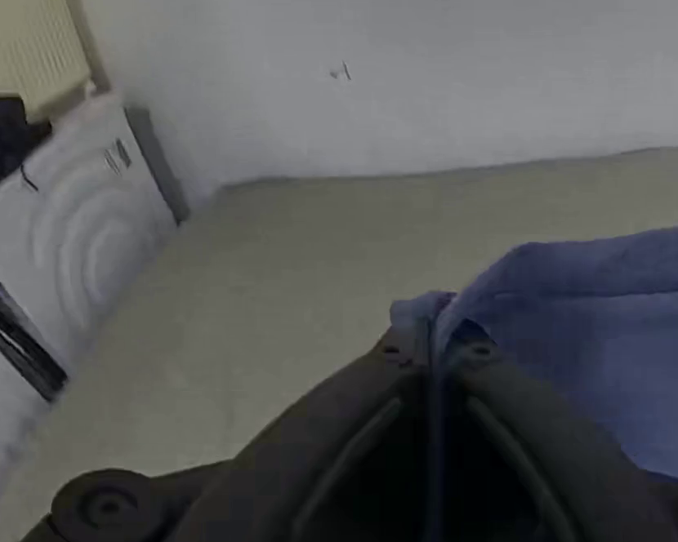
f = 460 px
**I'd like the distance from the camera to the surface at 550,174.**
94.6 centimeters

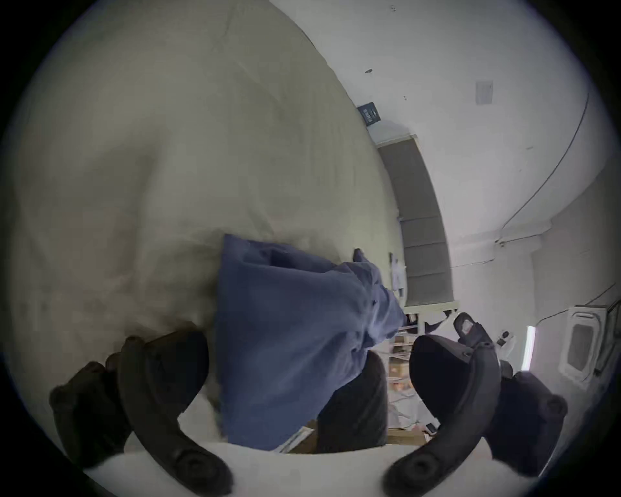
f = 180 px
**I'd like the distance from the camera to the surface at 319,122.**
26.1 centimeters

